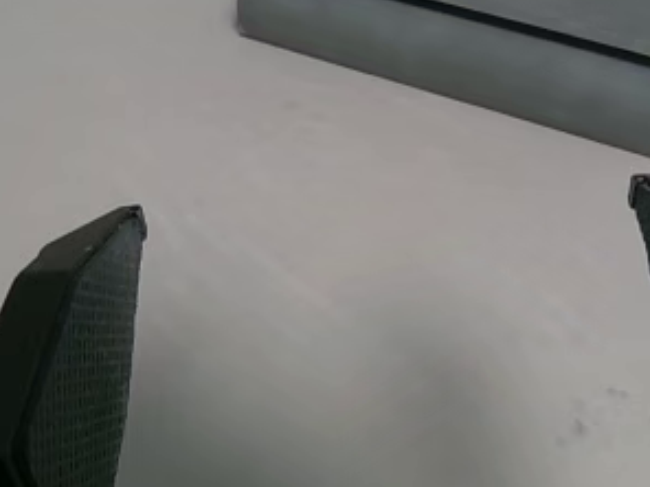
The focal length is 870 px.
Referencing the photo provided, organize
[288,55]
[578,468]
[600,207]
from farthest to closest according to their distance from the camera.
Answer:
1. [288,55]
2. [600,207]
3. [578,468]

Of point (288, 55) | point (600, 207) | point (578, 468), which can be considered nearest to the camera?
point (578, 468)

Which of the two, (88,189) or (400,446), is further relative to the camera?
(88,189)

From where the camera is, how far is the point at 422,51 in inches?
11.76

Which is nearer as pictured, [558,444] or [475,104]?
[558,444]

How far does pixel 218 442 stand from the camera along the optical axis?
0.216m

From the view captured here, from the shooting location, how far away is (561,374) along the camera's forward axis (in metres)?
0.227

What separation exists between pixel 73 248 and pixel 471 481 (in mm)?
128

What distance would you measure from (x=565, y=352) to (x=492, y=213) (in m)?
0.053

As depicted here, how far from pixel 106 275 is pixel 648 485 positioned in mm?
147

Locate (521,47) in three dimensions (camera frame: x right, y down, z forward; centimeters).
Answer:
(6.5, -6.5, 28.4)

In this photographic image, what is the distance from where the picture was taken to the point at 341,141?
11.42 inches

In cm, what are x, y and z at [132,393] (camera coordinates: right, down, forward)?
(-5.0, 3.9, 22.6)

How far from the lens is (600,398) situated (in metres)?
0.221

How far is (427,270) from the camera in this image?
0.824 feet

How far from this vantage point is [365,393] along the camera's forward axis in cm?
22.4

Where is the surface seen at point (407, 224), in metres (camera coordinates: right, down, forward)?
(0.025, -0.006, 0.264)

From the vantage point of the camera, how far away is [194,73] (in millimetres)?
319

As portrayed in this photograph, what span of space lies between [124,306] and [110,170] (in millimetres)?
172

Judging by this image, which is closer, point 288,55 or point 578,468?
point 578,468

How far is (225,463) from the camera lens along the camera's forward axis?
21.2 cm

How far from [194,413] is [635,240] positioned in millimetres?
137

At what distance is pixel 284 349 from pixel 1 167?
0.123 meters
